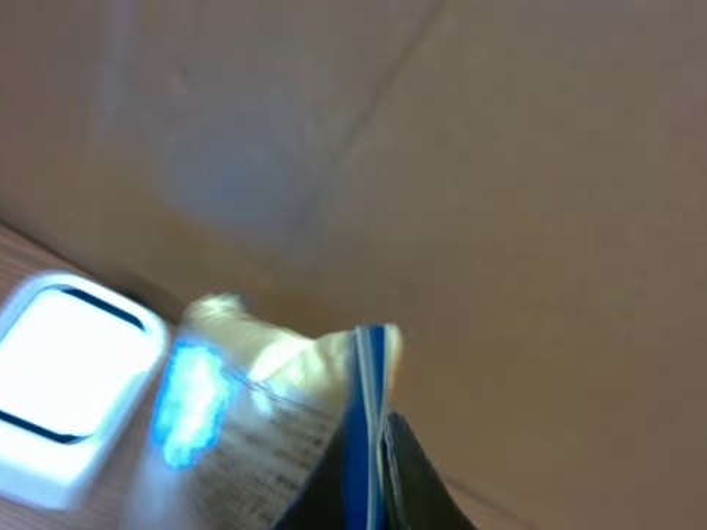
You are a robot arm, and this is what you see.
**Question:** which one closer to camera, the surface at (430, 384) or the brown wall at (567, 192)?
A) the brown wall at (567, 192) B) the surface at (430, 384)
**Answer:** A

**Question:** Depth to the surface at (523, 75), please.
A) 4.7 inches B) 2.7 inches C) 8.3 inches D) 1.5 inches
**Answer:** C

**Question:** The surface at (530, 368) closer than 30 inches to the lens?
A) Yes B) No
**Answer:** A

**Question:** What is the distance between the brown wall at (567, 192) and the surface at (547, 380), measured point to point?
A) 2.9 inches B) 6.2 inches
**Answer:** B

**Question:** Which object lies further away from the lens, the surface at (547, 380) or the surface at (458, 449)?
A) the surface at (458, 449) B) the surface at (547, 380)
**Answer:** A

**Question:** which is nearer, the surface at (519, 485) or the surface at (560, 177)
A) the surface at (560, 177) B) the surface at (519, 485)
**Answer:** A

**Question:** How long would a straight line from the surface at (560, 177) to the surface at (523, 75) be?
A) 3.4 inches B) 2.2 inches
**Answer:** B

